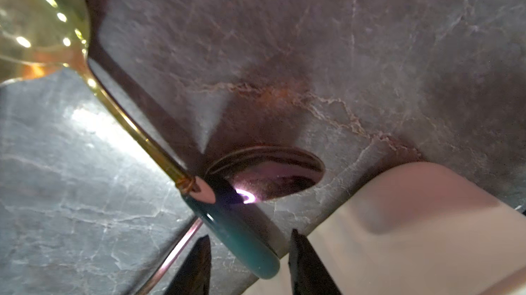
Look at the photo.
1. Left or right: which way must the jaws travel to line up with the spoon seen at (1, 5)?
Left
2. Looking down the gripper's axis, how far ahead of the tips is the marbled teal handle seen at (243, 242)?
~0.011m
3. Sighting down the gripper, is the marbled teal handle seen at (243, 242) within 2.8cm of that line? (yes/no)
Yes
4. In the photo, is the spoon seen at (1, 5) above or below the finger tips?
Above
